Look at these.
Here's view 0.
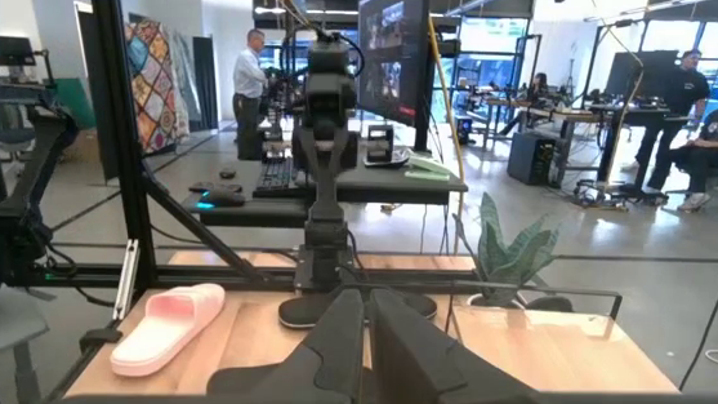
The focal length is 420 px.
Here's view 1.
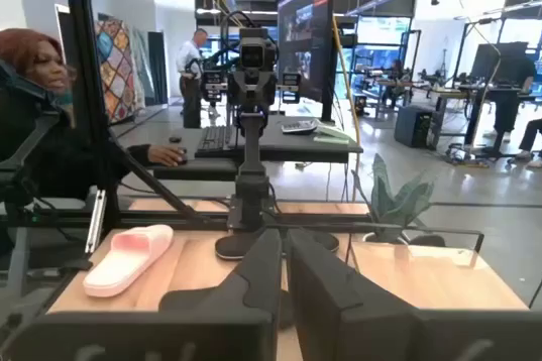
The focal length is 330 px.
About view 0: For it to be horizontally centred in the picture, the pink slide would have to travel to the right.
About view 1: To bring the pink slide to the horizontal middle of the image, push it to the right.
